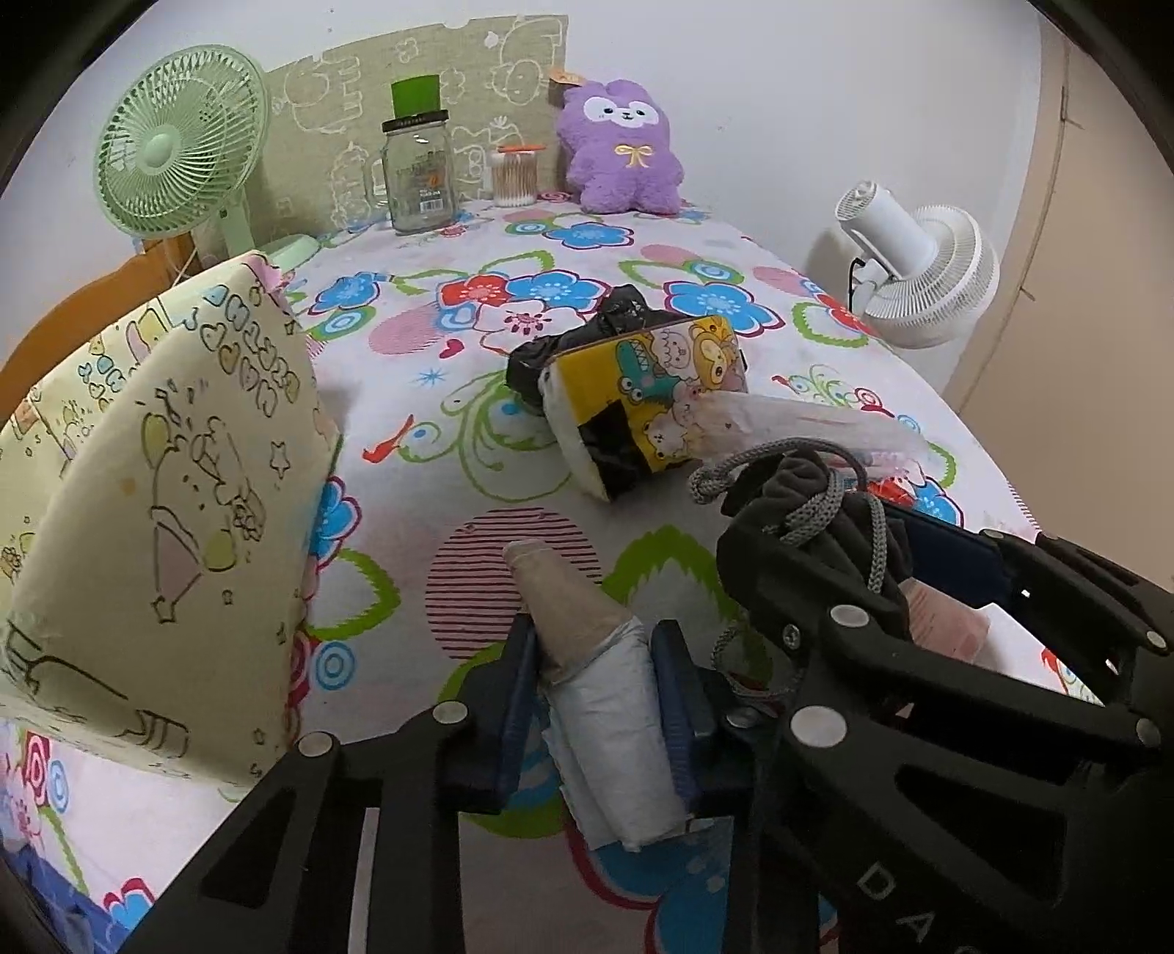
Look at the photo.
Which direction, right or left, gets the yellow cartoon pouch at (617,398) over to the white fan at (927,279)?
right
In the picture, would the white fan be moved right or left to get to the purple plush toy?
left
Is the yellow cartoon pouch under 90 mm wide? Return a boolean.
true
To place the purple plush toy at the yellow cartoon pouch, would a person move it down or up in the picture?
down
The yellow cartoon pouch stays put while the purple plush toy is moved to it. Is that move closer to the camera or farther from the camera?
closer
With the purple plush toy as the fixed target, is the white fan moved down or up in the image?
up
